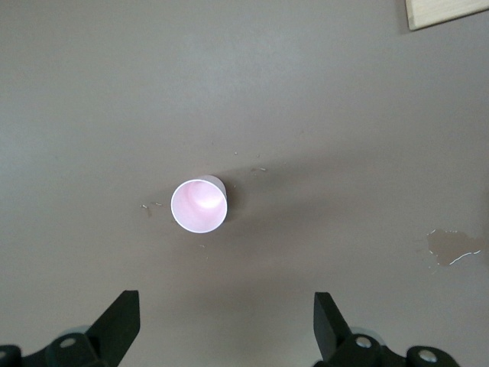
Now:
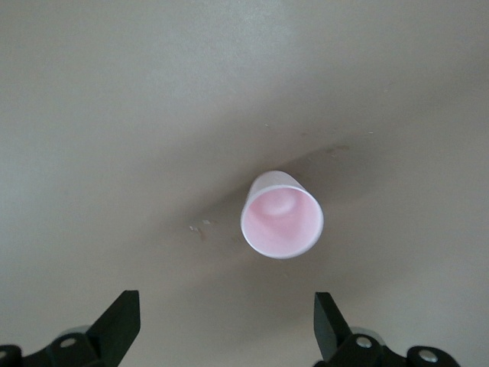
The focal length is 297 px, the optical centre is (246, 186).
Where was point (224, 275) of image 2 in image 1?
[160, 248]
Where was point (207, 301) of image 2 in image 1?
[143, 267]
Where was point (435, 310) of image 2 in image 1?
hidden
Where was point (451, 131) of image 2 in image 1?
[340, 174]
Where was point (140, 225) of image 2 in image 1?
[105, 194]
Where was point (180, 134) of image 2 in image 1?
[149, 134]
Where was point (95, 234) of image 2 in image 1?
[69, 194]
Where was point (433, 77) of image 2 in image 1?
[330, 134]
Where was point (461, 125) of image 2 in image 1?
[347, 172]
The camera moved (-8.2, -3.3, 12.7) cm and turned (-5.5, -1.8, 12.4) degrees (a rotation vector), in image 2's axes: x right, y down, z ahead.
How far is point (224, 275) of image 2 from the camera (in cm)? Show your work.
In image 1: (160, 248)
Lens distortion: small
Corrected for the turn = (160, 248) rotated by (5.5, 1.8, -12.4) degrees = (183, 234)
Disparity in x = 183 - 224 = -41 px
Pixels from centre = 183 - 246 = -63 px
Depth = (focal length × move right - pixels from centre × move ahead) / disparity = (297 × (-8.2) - (-63) × 12.7) / (-41) = (-2435.4 - (-800.1)) / (-41) = -1635.3 / (-41) = 39.9 cm
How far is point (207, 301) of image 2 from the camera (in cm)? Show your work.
In image 1: (143, 267)
Lens distortion: small
Corrected for the turn = (143, 267) rotated by (5.5, 1.8, -12.4) degrees = (172, 255)
Disparity in y = 255 - 301 = -46 px
Pixels from centre = 255 - 186 = 69 px
Depth = (focal length × move down - pixels from centre × move ahead) / disparity = (297 × (-3.3) - 69 × 12.7) / (-46) = (-980.1 - 876.3) / (-46) = -1856.4 / (-46) = 40.4 cm
